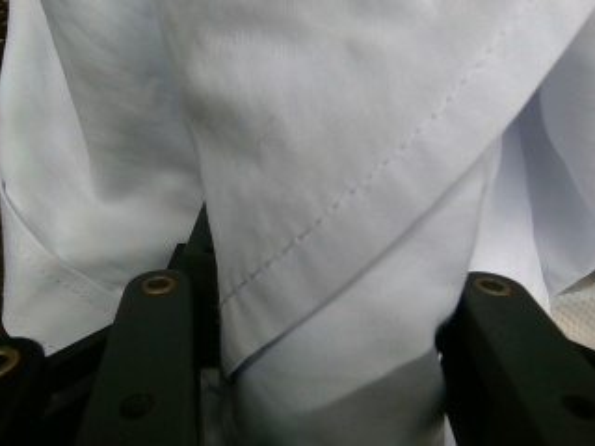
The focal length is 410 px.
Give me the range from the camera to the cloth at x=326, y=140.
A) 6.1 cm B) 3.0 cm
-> A) 6.1 cm
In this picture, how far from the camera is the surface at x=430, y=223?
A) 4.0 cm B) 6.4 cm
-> B) 6.4 cm
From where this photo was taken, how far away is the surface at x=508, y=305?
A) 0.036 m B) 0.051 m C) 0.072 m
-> C) 0.072 m
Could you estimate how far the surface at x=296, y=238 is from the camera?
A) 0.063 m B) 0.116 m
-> A) 0.063 m
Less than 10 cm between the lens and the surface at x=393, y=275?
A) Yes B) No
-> A) Yes
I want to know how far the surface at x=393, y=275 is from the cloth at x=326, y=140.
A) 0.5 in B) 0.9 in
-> B) 0.9 in
